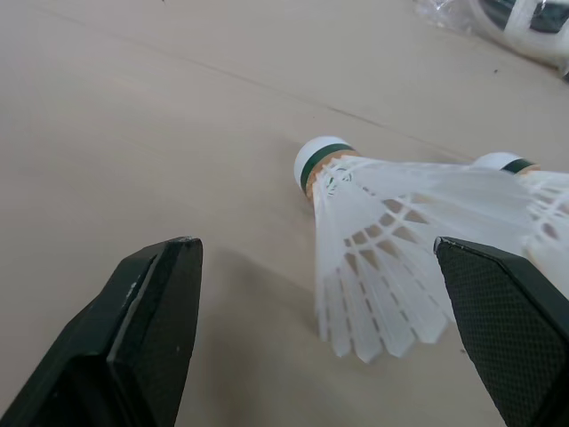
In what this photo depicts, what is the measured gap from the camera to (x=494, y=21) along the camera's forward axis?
0.924ft

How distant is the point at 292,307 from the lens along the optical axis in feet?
0.365

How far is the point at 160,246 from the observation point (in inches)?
3.09

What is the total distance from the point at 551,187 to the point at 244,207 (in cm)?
12.4

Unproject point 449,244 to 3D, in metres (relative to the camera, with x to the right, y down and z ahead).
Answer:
(0.044, 0.008, 0.093)

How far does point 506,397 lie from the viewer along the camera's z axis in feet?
0.229

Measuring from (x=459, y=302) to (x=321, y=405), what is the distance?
1.71 inches

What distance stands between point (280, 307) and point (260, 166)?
0.213 ft

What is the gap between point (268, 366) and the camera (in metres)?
0.094

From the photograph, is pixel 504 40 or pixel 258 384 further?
pixel 504 40

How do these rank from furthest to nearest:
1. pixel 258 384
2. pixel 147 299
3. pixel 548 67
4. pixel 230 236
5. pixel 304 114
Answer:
pixel 548 67 > pixel 304 114 > pixel 230 236 > pixel 258 384 > pixel 147 299

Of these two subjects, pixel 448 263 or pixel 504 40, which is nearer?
pixel 448 263

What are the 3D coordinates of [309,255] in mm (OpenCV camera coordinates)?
(9, 15, 127)

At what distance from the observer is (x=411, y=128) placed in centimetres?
18.6

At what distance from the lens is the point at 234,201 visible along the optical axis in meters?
0.136

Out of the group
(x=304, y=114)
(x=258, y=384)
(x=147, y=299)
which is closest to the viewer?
(x=147, y=299)

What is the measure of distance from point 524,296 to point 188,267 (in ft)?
0.234

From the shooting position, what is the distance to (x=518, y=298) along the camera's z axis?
6.6 cm

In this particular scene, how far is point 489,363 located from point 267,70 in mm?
189

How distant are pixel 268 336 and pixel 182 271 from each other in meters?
0.036

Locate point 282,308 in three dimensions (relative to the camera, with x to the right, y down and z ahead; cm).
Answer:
(-0.1, 3.0, 11.0)

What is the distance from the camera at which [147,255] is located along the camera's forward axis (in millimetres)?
75

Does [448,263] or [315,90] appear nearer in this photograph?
[448,263]
